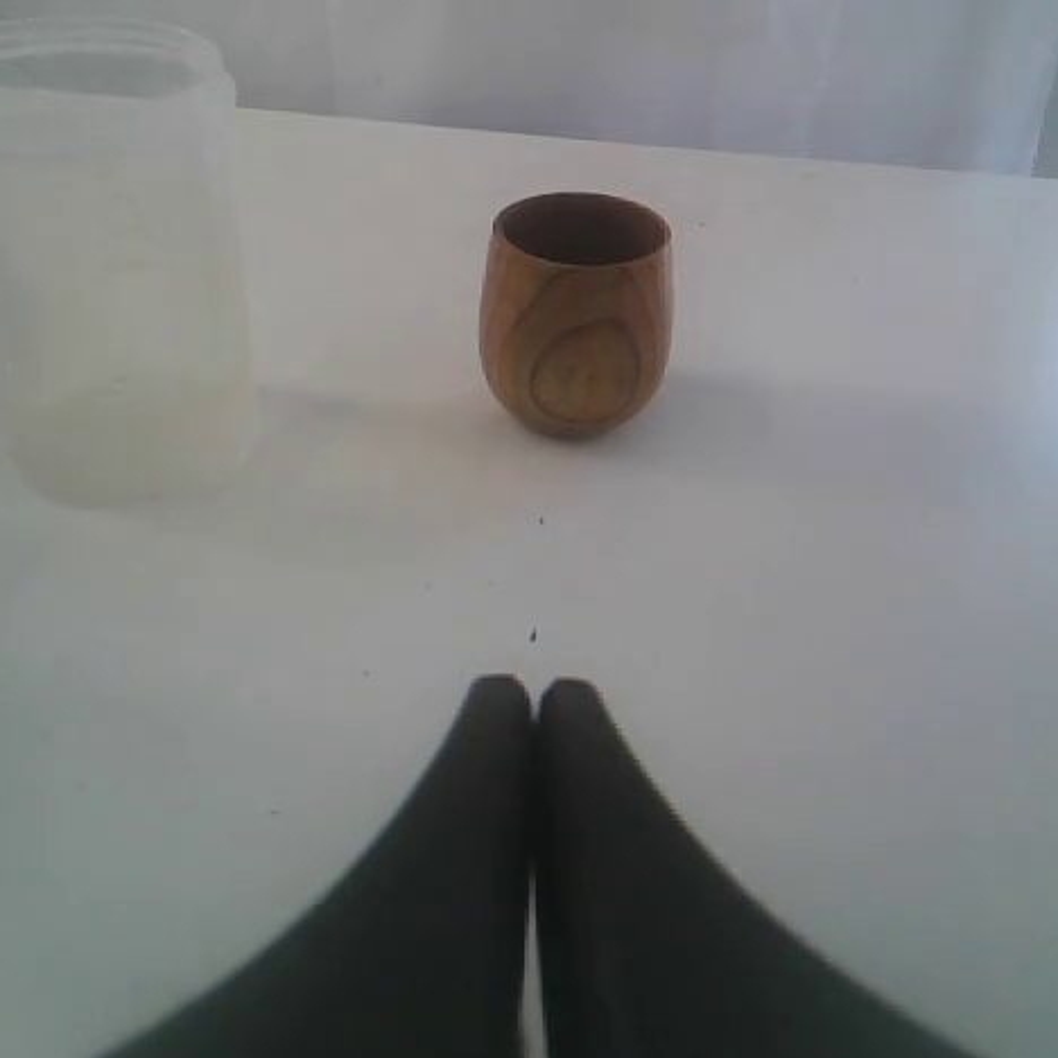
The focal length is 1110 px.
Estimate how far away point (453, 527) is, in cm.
42.4
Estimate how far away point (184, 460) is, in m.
0.422
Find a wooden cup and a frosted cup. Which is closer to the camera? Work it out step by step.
Wooden cup: at (577, 304), depth: about 41.7 cm
Frosted cup: at (68, 141), depth: about 32.2 cm
Compare the depths: 32.2 < 41.7
Answer: frosted cup
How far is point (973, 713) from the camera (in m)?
0.354
